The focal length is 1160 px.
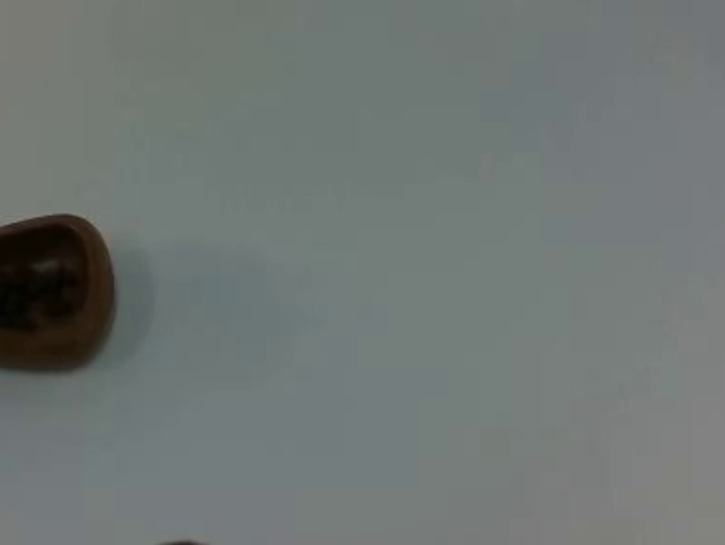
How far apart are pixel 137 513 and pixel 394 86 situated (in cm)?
27.0

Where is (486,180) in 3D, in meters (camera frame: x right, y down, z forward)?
(0.058, -0.043, 0.556)

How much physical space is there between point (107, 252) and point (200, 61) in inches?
6.15

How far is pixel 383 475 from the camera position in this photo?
1.467 ft

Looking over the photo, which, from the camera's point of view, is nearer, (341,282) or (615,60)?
(341,282)

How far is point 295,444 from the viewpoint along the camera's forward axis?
455 mm

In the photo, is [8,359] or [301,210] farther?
[301,210]

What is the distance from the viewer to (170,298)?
504 millimetres

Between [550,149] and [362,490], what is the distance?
0.212 m

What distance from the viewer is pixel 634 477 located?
45.0cm

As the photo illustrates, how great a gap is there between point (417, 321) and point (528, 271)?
57 millimetres

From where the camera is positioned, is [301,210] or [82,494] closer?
[82,494]

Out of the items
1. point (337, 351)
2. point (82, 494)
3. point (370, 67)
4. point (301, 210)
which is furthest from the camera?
point (370, 67)

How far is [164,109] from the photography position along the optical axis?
1.920ft

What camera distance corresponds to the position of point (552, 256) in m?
0.524

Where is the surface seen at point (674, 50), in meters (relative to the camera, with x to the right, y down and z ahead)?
(0.159, -0.114, 0.621)

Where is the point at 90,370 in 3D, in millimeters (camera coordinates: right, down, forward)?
(-114, 41, 476)

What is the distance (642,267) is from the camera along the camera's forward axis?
521 mm

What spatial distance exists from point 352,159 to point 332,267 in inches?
2.81

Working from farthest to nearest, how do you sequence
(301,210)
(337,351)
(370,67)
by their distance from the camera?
(370,67) → (301,210) → (337,351)

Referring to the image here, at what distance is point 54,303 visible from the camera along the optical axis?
49.9cm

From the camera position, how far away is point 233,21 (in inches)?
24.98

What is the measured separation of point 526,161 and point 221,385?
0.191 m
